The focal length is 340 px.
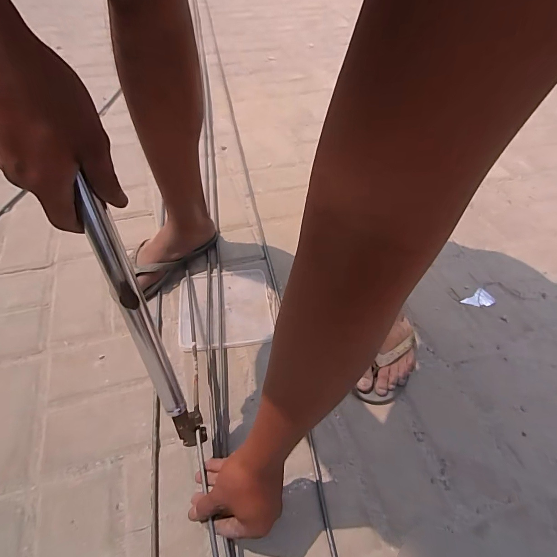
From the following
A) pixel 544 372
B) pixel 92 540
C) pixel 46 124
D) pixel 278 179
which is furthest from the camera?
pixel 278 179

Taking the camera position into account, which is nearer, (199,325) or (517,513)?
(517,513)

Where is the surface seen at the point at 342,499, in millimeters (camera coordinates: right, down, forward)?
(85, 298, 429)

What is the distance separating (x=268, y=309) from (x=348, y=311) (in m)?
0.46

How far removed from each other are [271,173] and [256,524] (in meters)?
0.81

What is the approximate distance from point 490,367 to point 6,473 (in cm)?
75.0

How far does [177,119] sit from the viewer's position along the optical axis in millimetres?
531

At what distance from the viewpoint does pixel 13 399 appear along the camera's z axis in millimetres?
513

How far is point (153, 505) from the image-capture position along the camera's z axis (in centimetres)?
41.8

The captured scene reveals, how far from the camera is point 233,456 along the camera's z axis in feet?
1.06

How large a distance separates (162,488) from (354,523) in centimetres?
25.8

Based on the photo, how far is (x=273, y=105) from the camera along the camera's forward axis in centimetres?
120.9

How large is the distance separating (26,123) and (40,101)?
0.02 m

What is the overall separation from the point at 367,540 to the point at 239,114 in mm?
1165

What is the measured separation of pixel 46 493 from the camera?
425 millimetres

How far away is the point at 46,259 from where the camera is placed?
2.356 ft

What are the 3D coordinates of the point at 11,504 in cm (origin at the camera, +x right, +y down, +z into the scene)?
(-34.8, 29.6, 41.5)

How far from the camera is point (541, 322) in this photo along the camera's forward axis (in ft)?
2.09

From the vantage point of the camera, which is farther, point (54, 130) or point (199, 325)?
point (199, 325)

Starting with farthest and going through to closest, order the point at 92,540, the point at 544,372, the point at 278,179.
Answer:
the point at 278,179 > the point at 544,372 > the point at 92,540

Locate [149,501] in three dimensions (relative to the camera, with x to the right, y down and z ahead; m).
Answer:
(-0.170, 0.295, 0.421)

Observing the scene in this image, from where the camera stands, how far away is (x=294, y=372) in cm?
22.2

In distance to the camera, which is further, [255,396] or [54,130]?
[255,396]
